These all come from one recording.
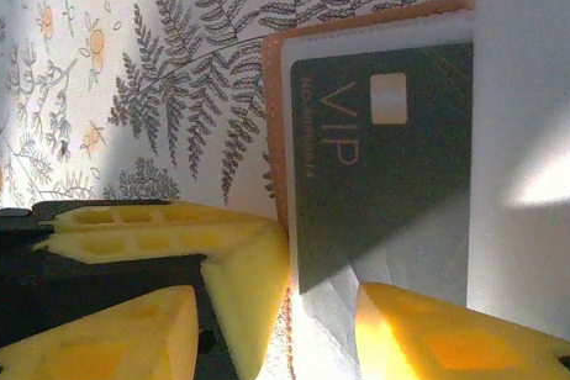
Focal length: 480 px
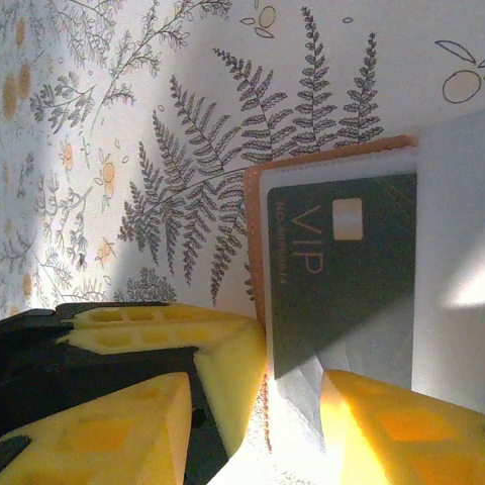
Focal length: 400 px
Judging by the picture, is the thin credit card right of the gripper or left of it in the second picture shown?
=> right
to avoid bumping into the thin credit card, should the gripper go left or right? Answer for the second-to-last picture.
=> left
